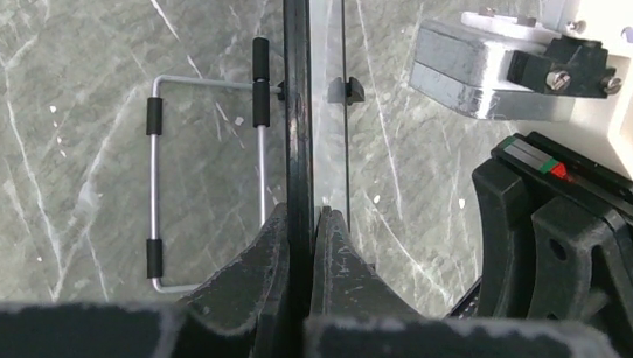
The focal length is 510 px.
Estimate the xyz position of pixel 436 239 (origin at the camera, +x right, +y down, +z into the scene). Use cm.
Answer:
(11.5, 5.8, 48.3)

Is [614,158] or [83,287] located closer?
[614,158]

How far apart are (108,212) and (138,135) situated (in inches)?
2.22

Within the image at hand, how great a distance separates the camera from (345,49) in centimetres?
45.5

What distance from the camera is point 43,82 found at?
1.075 feet

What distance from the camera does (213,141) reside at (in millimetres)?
381

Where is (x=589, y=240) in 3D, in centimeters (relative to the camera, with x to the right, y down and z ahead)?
(8.1, 1.8, 14.8)

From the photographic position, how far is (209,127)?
38.1 centimetres

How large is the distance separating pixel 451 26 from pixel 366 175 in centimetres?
30.4

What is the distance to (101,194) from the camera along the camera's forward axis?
1.110ft

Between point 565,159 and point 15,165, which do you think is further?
point 15,165

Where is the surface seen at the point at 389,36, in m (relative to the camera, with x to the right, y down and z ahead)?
(0.071, -0.139, 0.483)

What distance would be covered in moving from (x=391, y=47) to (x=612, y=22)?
37.0cm

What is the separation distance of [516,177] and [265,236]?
0.102 metres

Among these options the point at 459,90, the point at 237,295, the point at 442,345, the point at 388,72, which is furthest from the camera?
the point at 388,72

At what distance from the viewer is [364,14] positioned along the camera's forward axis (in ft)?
1.542

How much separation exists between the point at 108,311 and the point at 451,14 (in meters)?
0.553

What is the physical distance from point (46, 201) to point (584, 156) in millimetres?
304

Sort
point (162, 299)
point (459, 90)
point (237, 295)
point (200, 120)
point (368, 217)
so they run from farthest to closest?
point (368, 217), point (200, 120), point (162, 299), point (459, 90), point (237, 295)

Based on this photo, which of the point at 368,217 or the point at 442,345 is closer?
the point at 442,345

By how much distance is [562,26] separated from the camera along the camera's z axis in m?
0.125

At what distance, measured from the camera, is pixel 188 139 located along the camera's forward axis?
14.64 inches

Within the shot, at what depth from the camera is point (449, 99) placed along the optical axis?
0.477 feet
